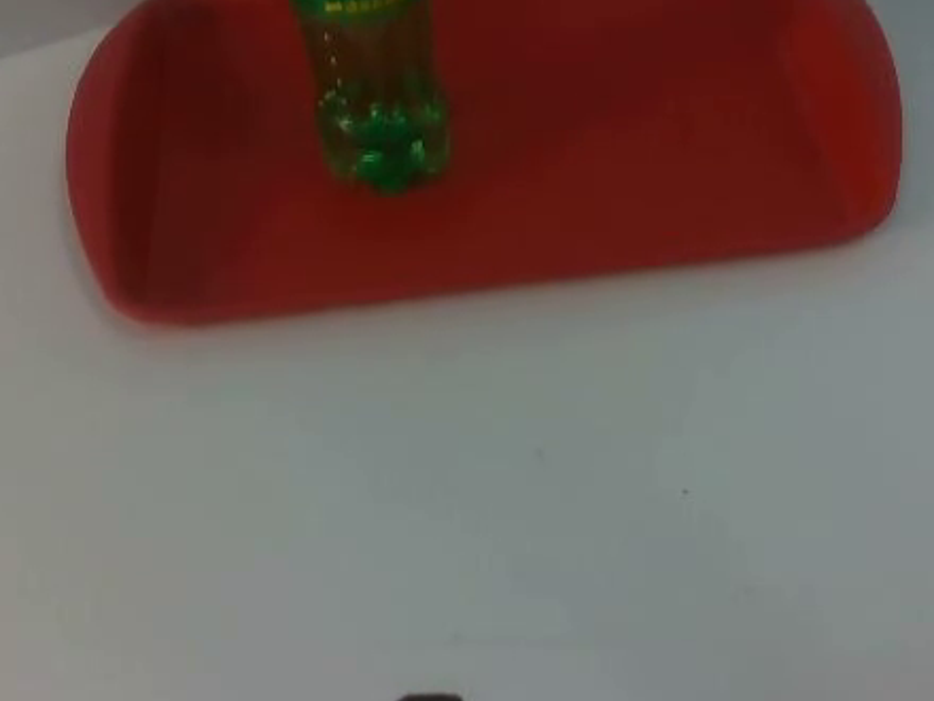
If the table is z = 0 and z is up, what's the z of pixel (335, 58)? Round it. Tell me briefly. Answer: Its height is 3 in.
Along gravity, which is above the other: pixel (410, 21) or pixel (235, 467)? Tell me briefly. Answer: It's pixel (410, 21).
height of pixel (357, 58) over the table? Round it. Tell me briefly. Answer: Its height is 3 in.
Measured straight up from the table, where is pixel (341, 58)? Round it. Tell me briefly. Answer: It's 3 in up.
